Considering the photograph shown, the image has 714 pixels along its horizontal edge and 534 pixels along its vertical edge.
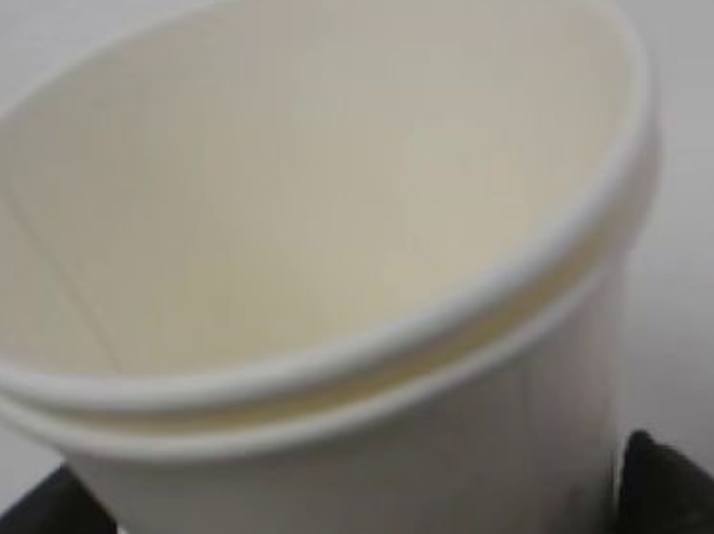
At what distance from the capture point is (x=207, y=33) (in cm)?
12.1

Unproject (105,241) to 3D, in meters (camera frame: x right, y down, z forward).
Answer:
(-0.031, -0.003, 0.116)

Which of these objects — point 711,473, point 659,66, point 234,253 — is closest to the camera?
point 234,253

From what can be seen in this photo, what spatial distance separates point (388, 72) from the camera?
0.121 meters

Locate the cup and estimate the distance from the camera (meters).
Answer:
(332, 324), 0.139 meters

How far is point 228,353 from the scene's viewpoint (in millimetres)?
134

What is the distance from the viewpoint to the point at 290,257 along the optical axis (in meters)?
0.134

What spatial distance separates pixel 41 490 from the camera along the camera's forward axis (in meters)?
0.105

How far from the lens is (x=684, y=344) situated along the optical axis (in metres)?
0.175

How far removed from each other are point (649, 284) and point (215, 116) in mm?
104

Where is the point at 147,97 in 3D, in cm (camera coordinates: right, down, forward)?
(-2.6, -2.1, 11.9)

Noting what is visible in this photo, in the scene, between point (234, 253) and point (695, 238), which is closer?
point (234, 253)

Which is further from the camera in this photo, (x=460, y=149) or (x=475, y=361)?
(x=460, y=149)

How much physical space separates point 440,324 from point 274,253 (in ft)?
0.220

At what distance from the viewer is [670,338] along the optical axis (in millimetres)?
177

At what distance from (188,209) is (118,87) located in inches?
0.70

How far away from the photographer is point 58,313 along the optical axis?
0.107m
